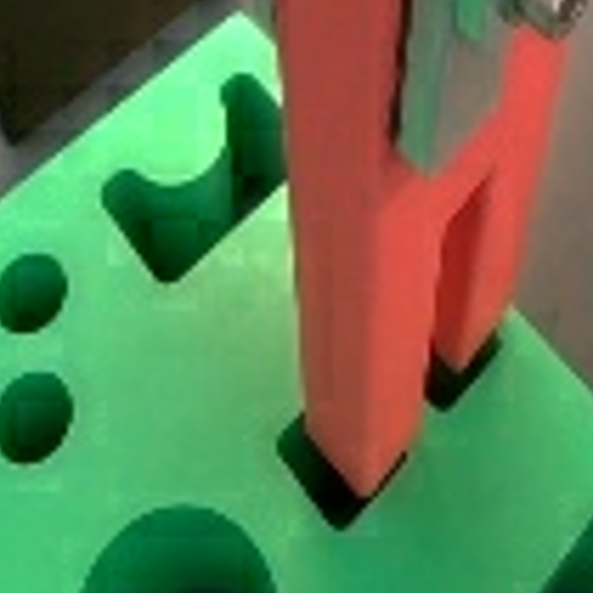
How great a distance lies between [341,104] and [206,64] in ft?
0.56

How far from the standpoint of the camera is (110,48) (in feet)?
1.20

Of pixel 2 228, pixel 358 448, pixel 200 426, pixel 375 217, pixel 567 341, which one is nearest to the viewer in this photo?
pixel 375 217

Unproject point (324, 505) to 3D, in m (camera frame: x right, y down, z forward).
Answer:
(0.009, 0.048, 0.279)

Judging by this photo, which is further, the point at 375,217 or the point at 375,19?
the point at 375,217

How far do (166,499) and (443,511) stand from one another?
7.4 centimetres

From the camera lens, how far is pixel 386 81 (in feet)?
0.44

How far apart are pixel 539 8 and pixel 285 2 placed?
4.3 centimetres

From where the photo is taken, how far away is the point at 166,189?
0.28 m

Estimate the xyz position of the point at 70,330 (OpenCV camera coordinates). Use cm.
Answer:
(-6.6, 0.7, 26.1)

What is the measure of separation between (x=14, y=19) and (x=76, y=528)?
0.517 ft

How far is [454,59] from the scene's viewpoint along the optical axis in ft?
0.42

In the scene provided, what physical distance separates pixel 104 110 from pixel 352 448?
19.2 cm

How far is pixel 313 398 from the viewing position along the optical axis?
0.729 feet

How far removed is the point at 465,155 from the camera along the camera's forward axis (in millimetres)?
171

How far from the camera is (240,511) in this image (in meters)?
0.24

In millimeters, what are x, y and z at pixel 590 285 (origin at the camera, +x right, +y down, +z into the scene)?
(108, -3, 324)

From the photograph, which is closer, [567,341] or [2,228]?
[2,228]

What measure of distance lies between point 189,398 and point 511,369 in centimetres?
9.2

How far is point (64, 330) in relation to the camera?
0.858ft

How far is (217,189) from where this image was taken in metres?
0.29

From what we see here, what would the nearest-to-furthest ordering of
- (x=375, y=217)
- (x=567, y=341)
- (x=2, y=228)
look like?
(x=375, y=217) < (x=2, y=228) < (x=567, y=341)
